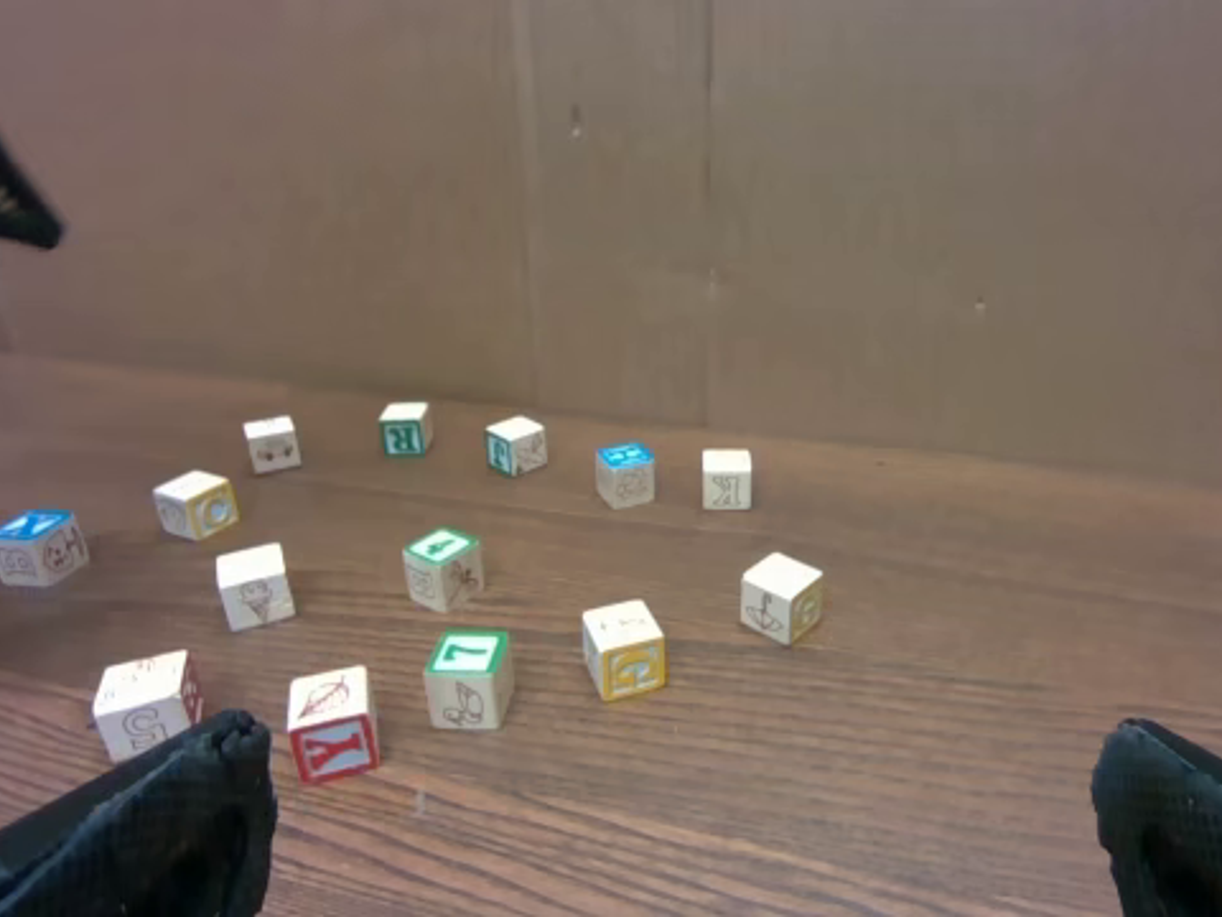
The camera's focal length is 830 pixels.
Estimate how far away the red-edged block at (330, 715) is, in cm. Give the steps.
Real span ~ 4.1 cm
Edge pixels: (322, 673), (342, 775)
Span in the image = sqrt((342 - 322)**2 + (775 - 673)**2) = 104 px
Distance = focal length * real span / span in the image = 830 * 4.1 / 104 = 32.7 cm
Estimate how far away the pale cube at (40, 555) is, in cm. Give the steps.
Real span ~ 4.0 cm
Edge pixels: (23, 516), (53, 583)
Span in the image = sqrt((53 - 23)**2 + (583 - 516)**2) = 73 px
Distance = focal length * real span / span in the image = 830 * 4.0 / 73 = 45.5 cm
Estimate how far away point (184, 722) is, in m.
0.341
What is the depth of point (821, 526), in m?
0.510
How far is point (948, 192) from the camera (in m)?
0.534
